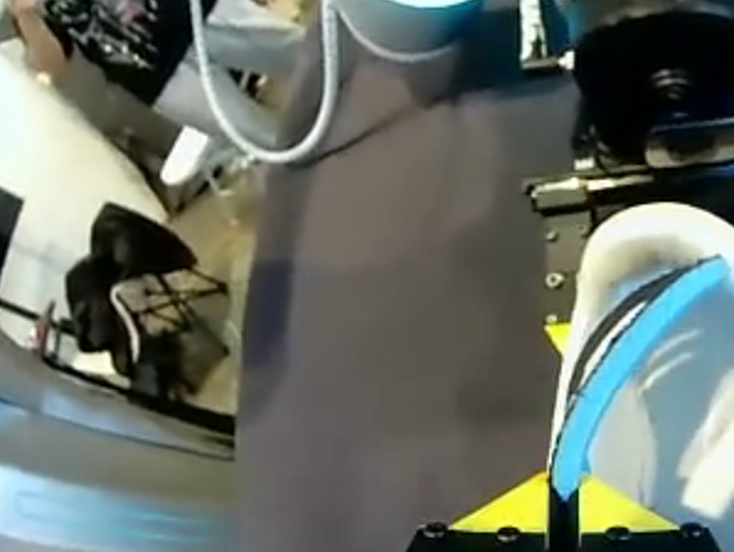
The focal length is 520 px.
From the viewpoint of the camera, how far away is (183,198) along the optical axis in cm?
293.1

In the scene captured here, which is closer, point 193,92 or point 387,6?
point 387,6

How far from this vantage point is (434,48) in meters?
0.341

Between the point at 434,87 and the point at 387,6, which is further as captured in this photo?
the point at 434,87

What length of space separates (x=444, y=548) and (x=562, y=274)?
141 mm

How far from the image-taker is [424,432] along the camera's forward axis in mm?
287

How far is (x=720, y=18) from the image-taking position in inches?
4.63

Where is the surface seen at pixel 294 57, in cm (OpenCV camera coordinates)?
(-25.8, -63.1, 146.0)

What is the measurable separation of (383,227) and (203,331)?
6.552 ft

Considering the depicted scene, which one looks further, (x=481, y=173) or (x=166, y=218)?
(x=166, y=218)

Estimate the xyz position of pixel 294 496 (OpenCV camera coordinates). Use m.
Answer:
(-0.062, 0.152, 0.347)

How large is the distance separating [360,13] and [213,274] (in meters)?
2.126

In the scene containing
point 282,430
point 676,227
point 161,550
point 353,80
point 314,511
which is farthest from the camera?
point 161,550

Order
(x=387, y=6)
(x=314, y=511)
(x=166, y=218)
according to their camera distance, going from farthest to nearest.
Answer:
(x=166, y=218), (x=314, y=511), (x=387, y=6)

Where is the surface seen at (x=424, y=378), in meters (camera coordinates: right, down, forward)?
(0.033, 0.059, 0.299)

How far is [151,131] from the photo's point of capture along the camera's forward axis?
106.78 inches

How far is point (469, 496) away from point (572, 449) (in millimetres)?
175

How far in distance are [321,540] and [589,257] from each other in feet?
0.913

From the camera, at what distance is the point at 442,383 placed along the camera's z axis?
0.951 feet

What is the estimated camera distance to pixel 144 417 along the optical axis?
0.720m

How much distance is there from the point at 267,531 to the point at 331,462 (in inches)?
3.62

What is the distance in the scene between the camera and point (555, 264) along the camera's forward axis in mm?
201

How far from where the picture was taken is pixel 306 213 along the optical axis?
1.492 ft
